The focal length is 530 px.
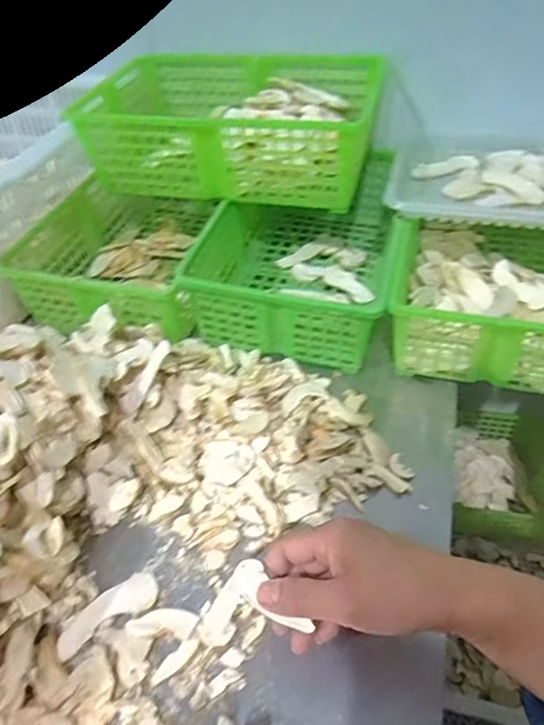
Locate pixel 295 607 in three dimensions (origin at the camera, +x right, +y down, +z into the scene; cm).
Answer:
(1.5, 15.8, 34.3)

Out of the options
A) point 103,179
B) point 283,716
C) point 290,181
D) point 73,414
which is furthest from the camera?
point 103,179

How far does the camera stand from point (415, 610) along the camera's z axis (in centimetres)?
32.7

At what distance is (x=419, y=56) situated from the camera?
0.699 metres

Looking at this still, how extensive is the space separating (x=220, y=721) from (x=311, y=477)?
19.9 cm

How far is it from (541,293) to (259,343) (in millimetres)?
314

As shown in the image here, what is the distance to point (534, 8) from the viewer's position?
0.555 metres

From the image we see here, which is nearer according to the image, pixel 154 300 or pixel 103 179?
pixel 154 300

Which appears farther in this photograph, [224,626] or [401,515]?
[401,515]

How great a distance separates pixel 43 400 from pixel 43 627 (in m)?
0.177

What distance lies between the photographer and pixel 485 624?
31.6 centimetres

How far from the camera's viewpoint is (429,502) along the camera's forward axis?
0.472 meters

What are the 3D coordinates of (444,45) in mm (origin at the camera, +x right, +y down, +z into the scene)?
(215, -396, 664)

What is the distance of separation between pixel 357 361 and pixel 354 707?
0.316 m

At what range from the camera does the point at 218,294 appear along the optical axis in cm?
54.2

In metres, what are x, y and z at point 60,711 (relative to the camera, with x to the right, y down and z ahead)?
(-0.144, 0.238, 0.363)

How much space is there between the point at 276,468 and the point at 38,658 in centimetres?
23.7

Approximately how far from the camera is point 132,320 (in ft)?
1.926

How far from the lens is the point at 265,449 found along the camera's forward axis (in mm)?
500

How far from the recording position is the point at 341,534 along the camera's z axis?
1.158 feet

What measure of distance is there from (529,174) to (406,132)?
17.2cm

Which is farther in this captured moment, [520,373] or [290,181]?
[290,181]

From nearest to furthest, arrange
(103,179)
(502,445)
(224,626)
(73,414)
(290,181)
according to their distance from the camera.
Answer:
(224,626) < (73,414) < (290,181) < (103,179) < (502,445)
